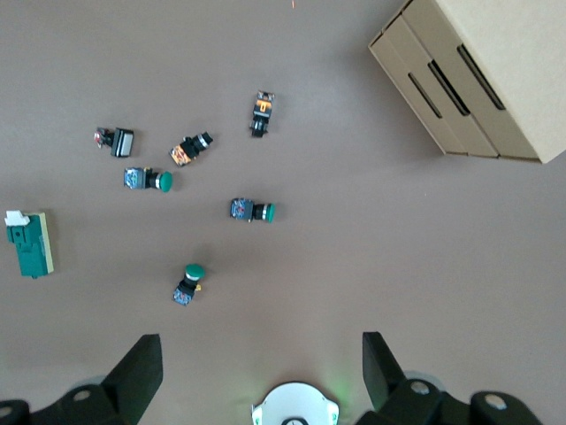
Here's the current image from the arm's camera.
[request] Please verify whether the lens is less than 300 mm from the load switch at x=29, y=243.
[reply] No
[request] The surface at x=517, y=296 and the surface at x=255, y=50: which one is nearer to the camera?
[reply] Pretty sure it's the surface at x=255, y=50.
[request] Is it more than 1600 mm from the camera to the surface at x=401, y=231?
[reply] No
